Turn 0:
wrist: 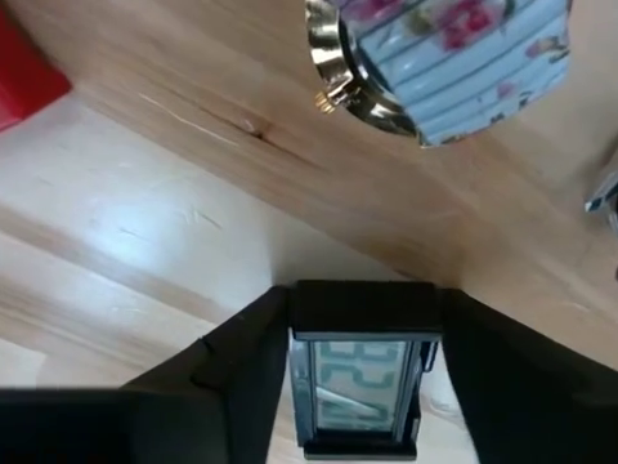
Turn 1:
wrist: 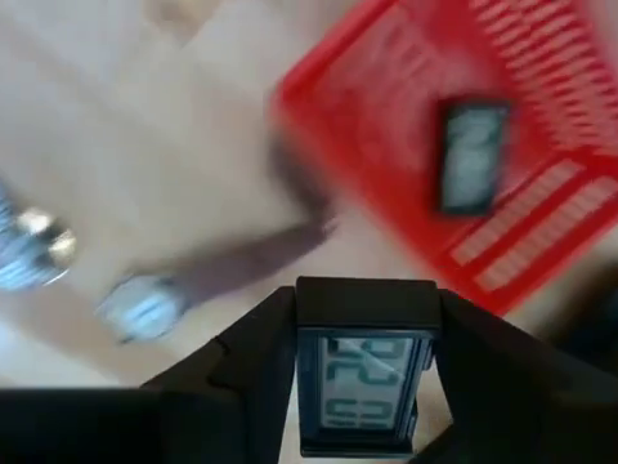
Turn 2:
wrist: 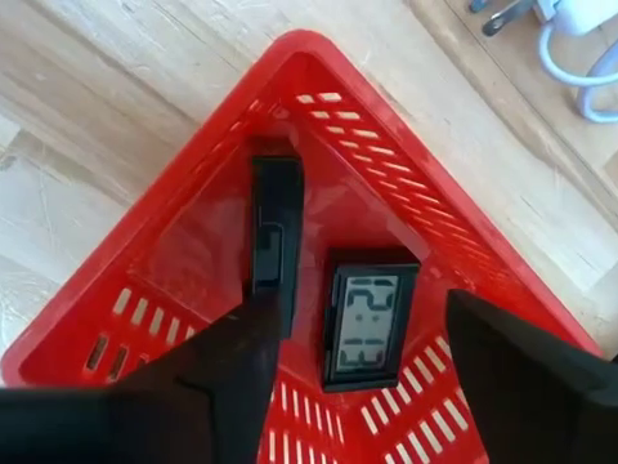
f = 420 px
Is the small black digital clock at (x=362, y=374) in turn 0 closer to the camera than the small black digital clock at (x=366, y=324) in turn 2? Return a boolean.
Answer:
true
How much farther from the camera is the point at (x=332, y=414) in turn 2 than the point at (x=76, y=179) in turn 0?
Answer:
109 millimeters
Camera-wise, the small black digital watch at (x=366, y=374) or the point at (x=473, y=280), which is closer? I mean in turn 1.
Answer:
the small black digital watch at (x=366, y=374)
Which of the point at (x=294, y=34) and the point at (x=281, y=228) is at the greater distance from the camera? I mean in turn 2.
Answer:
the point at (x=281, y=228)
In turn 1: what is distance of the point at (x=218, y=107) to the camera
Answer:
about 203 millimeters
